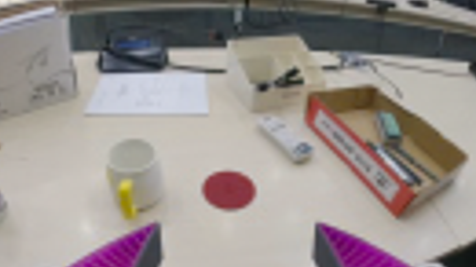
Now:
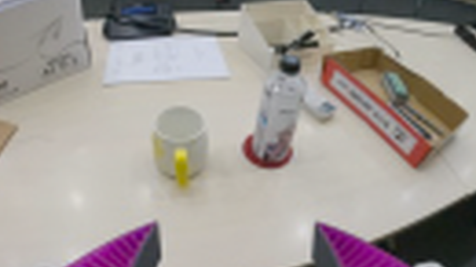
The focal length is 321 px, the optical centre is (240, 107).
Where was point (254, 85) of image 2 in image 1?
[232, 123]
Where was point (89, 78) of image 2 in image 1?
[74, 106]
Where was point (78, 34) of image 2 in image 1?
[65, 64]
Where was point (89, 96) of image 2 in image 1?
[70, 124]
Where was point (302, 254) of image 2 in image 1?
out of view
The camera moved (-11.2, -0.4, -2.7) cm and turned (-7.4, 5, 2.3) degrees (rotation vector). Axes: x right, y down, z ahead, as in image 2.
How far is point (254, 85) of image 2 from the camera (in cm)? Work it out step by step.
Same point in image 1: (232, 123)
Lens distortion: small
Corrected for the turn = (232, 123) rotated by (7.4, -5, -2.3) degrees = (204, 82)
Shift in x = 204 − 254 = -50 px
Pixels from centre = 204 − 240 = -36 px
Depth = (focal length × move right − pixels from centre × move ahead) / shift = (321 × (-11.2) − (-36) × (-2.7)) / (-50) = (-3595.2 − 97.2) / (-50) = -3692.4 / (-50) = 73.8 cm
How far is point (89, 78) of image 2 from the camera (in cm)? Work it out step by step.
Same point in image 1: (74, 106)
Lens distortion: too large to triangulate
Depth by eye ≈ 69.1 cm
